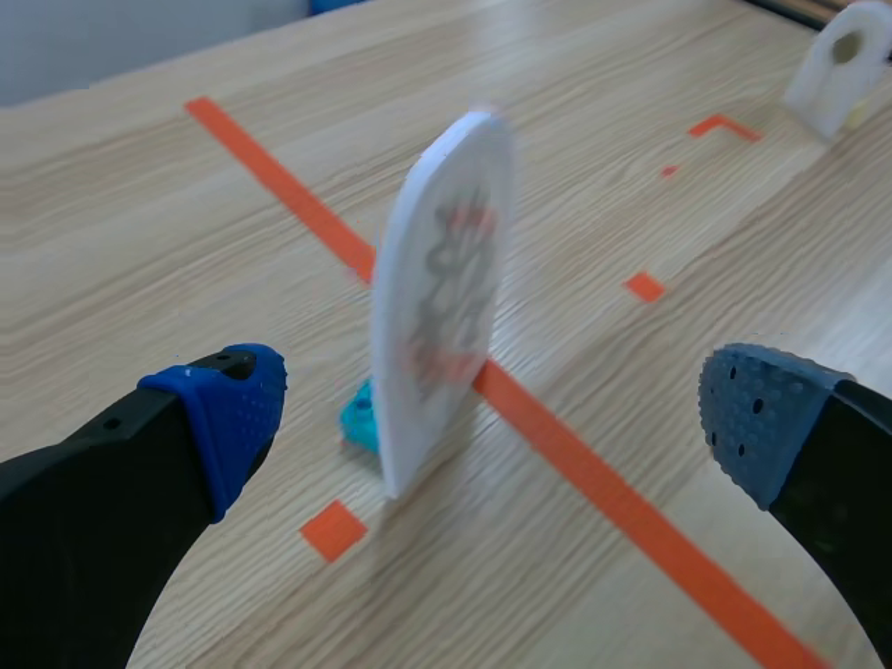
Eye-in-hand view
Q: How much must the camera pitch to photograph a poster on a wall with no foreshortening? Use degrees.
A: 53 deg.
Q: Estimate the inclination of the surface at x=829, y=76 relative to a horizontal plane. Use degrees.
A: 86 deg.
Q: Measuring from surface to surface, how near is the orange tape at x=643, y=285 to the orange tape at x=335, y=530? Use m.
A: 0.197 m.
